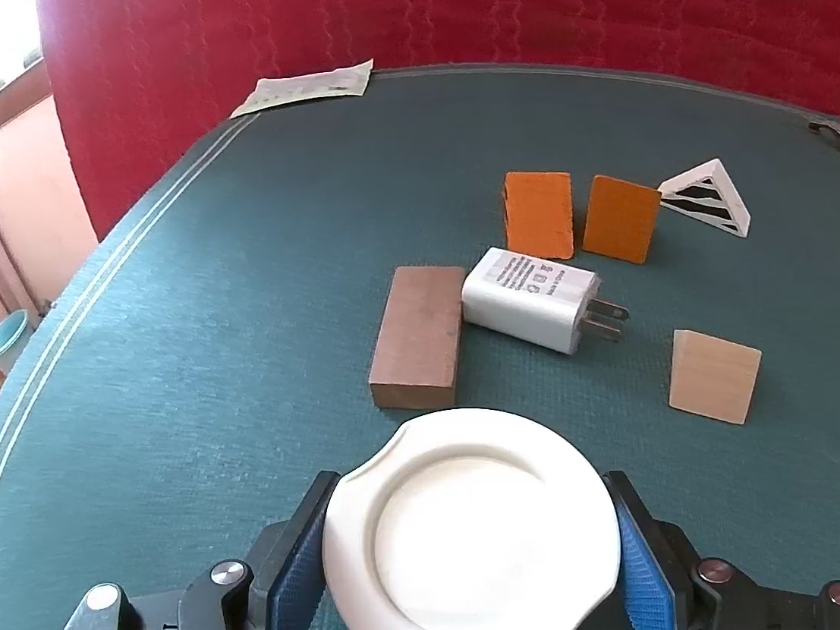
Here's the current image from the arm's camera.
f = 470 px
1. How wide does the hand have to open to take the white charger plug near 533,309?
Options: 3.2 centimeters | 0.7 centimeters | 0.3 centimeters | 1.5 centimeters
3.2 centimeters
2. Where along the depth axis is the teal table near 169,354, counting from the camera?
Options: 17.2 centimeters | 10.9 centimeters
17.2 centimeters
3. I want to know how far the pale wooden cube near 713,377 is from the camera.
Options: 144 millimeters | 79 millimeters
144 millimeters
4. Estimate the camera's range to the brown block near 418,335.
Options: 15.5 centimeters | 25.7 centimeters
15.5 centimeters
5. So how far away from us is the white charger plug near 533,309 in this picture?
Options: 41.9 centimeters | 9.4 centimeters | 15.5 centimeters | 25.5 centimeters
15.5 centimeters
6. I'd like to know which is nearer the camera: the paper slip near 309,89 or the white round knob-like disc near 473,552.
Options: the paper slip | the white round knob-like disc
the white round knob-like disc
